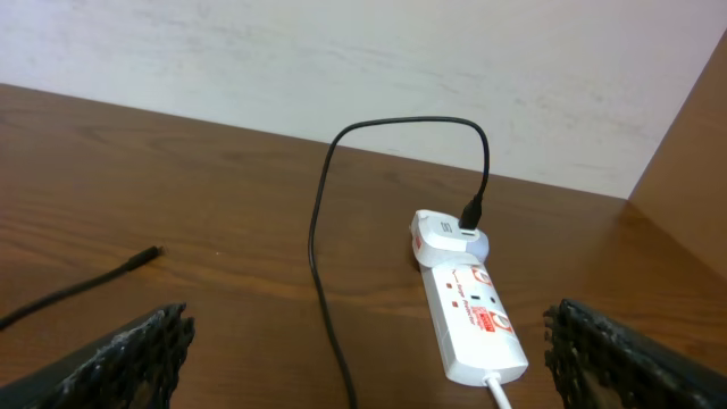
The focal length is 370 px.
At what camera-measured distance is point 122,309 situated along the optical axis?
0.913 feet

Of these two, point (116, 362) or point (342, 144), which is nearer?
point (116, 362)

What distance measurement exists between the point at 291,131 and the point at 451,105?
0.850 ft

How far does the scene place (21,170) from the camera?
400 millimetres

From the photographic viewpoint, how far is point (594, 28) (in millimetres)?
535

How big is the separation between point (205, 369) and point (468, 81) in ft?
1.69

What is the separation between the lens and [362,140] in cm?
61.3

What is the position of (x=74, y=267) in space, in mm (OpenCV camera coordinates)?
(-237, 54, 303)

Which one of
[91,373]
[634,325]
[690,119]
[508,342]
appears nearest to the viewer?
[91,373]

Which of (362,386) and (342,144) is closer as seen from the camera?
(362,386)

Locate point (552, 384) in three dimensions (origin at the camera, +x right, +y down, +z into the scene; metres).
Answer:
(0.158, 0.149, 0.299)

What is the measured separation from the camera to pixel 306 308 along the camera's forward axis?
0.31 metres

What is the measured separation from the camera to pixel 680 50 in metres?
0.56

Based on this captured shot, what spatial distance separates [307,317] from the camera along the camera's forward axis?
1.003 ft

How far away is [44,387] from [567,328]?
0.332 ft

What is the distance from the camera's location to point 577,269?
45.2 centimetres

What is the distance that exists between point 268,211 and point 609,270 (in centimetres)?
43.1

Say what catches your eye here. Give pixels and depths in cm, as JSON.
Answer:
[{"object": "pale wall", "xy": [342, 57], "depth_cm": 54.0}]
